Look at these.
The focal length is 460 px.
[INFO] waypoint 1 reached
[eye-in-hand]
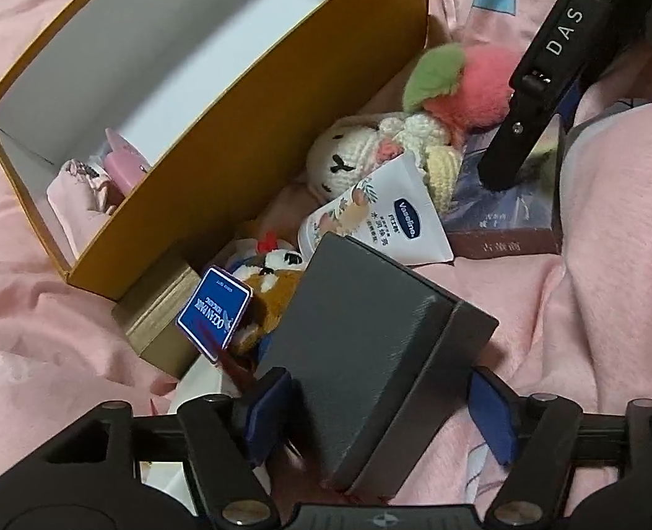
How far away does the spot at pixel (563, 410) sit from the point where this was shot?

87 mm.

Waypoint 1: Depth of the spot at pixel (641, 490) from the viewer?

52 mm.

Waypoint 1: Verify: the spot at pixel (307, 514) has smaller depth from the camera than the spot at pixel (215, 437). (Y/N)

Y.

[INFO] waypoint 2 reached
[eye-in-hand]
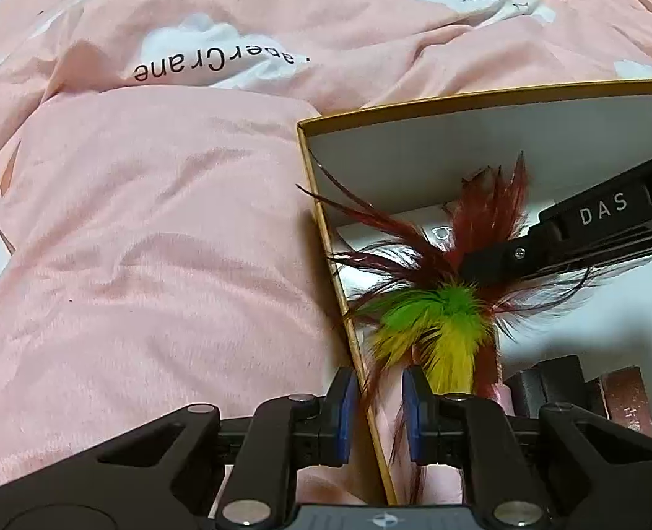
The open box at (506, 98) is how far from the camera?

226 mm.

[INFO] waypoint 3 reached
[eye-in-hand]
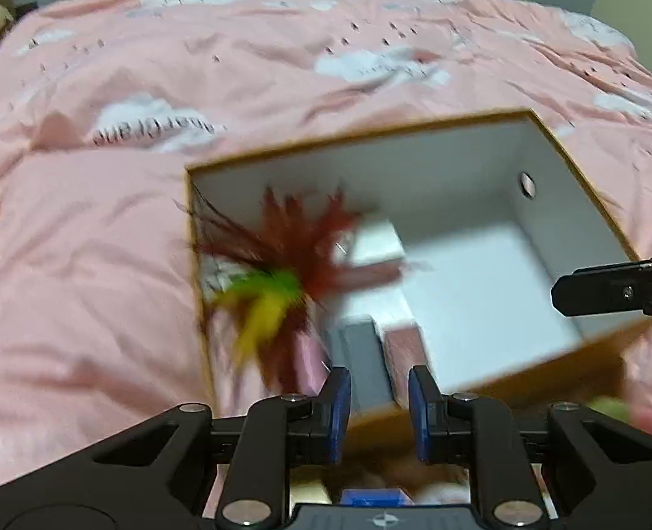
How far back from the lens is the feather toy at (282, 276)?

318 mm.

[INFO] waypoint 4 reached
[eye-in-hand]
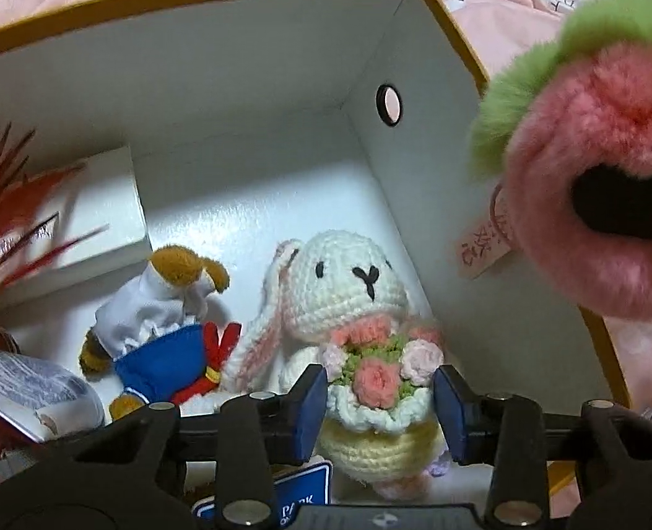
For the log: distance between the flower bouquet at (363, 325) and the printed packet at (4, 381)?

131 mm.

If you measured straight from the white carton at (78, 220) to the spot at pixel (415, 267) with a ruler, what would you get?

179 mm.

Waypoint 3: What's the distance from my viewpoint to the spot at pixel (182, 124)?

517 mm.

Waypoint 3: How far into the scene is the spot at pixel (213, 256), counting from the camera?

310 mm.

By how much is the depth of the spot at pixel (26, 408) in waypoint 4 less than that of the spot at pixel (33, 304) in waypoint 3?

146 mm.

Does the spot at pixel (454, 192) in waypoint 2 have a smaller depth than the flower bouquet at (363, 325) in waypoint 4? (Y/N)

N.

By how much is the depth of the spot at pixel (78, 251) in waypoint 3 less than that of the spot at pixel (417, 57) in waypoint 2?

77 mm.

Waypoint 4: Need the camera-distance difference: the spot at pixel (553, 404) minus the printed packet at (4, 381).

61 mm.

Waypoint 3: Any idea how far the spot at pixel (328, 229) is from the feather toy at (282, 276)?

53 mm.

